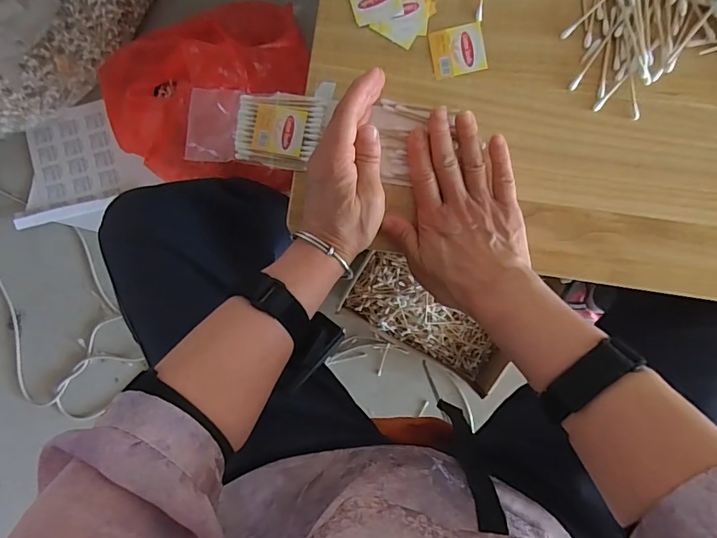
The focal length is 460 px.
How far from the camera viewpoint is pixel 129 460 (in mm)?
235

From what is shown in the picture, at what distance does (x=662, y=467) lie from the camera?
10.73 inches

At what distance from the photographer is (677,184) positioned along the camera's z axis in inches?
15.90

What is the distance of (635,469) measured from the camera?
0.281 metres

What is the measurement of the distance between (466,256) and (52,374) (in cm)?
96.5

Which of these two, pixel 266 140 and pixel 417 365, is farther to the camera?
pixel 417 365

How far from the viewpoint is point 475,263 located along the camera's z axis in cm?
36.7

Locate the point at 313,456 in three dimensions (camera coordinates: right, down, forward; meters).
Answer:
(-0.040, 0.163, 0.401)

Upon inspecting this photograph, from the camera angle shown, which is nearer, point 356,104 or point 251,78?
point 356,104

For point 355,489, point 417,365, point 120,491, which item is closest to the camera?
point 120,491

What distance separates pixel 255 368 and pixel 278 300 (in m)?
0.052

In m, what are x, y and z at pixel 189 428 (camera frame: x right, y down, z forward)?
(-0.099, 0.093, 0.264)

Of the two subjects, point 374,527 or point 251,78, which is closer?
point 374,527

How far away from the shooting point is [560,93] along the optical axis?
0.400 m

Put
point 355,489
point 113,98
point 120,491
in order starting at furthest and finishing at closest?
1. point 113,98
2. point 355,489
3. point 120,491

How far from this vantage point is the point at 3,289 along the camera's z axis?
93.0 centimetres

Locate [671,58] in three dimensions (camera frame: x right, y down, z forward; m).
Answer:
(0.247, -0.168, 0.390)

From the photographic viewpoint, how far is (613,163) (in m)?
0.403

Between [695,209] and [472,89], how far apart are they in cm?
20.7

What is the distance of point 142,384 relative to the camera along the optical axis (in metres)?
0.274

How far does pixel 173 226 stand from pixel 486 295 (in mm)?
343

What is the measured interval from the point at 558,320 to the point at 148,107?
0.732 m

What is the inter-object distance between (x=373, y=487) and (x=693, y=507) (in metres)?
0.181
